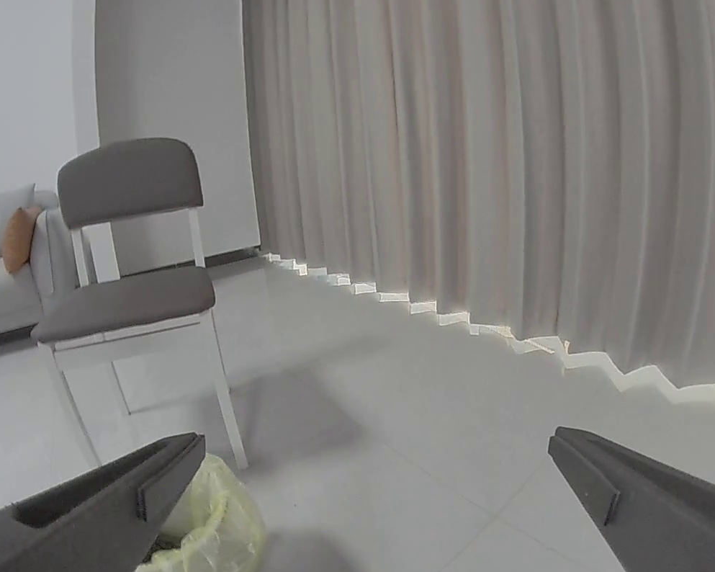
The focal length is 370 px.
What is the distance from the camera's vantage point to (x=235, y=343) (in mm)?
1519

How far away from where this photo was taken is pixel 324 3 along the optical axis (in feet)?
5.585

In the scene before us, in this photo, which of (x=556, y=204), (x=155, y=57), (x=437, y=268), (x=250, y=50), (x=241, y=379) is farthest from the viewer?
(x=250, y=50)

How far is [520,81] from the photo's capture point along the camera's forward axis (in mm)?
1029

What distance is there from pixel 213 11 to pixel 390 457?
3059 millimetres

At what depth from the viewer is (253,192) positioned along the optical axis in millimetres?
2836

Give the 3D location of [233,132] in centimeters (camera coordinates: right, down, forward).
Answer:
(-95.1, -115.0, 262.3)

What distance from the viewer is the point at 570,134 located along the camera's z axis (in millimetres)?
994

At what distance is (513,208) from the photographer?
1.189m

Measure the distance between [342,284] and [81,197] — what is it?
4.988 feet

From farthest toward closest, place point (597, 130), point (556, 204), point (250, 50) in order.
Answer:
1. point (250, 50)
2. point (556, 204)
3. point (597, 130)

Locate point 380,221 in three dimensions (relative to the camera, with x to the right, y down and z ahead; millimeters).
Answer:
(110, -308, 1772)

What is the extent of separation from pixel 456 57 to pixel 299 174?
1.241 metres

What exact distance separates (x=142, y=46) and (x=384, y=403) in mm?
2706

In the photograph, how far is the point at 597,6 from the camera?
0.781 m

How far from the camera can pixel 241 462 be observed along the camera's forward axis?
0.845 m

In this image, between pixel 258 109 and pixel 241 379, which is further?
pixel 258 109

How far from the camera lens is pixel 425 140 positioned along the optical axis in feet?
4.835

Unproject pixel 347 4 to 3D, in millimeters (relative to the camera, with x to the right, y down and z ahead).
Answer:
(-62, -1401, 1573)

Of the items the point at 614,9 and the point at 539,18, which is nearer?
the point at 614,9

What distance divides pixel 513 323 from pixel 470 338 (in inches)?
7.06

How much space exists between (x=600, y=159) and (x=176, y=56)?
8.873ft

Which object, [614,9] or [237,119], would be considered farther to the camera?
[237,119]
